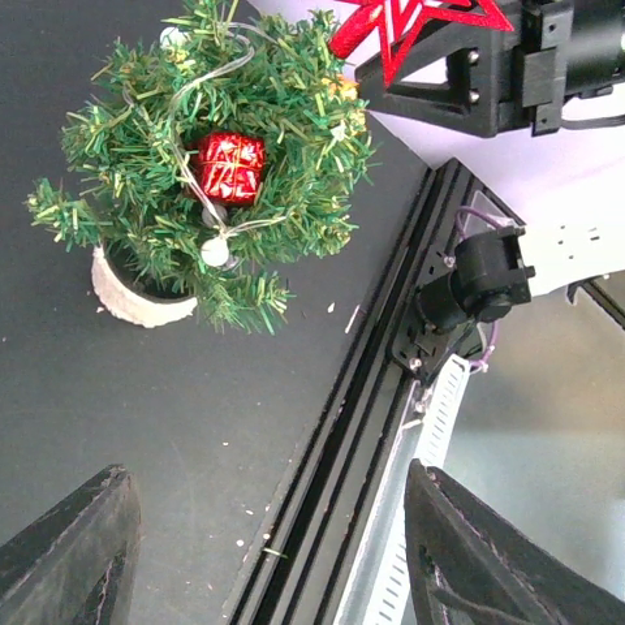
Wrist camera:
**If the red foil ornament at (232, 156) is going to bump into the red star topper at (356, 22) by moving sideways, it has to move which way in the picture, right or left?
1) right 2) left**
1)

**Which way do you tap the red star topper at (356, 22), left or right in this view, to close the gap between it and the red foil ornament at (232, 156)?
1) left 2) right**
1)

